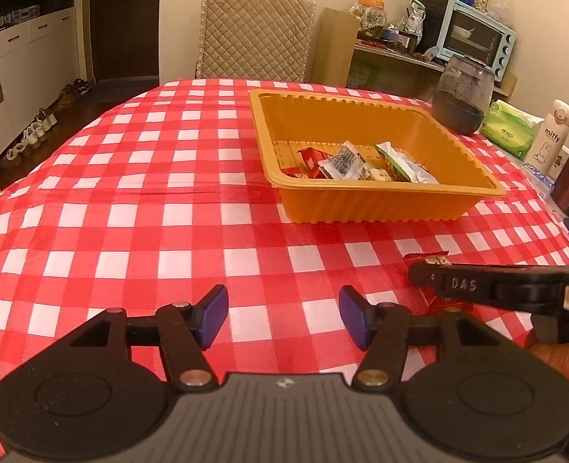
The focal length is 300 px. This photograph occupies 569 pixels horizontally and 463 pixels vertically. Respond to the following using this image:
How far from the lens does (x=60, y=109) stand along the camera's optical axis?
6.056 feet

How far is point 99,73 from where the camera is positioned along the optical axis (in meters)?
2.328

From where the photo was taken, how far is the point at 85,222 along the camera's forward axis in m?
0.240

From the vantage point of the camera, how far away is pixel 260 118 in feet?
0.962

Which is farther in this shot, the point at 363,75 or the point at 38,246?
the point at 363,75

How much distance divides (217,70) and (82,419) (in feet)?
3.864

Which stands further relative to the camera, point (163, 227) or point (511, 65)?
point (511, 65)

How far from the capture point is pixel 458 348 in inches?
2.60

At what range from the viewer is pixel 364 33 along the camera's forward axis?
1.001 m

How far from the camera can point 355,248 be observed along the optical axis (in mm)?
272

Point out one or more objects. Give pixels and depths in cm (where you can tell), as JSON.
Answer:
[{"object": "dark glass jar", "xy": [461, 101]}, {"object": "quilted chair", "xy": [254, 34], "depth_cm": 94.3}, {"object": "orange tray", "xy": [374, 208], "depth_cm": 27.5}, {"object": "white miffy bottle", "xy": [548, 143]}, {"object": "green tissue pack", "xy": [510, 129], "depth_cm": 53.7}]

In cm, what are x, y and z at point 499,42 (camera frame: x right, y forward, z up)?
(99.9, 92.1, 85.7)

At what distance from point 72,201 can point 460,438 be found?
33.5cm

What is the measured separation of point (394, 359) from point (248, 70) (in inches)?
46.04

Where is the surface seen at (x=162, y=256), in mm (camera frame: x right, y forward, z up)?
(-100, 234, -21)

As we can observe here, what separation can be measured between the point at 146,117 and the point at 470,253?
469 mm

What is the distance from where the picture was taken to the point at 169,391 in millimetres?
57
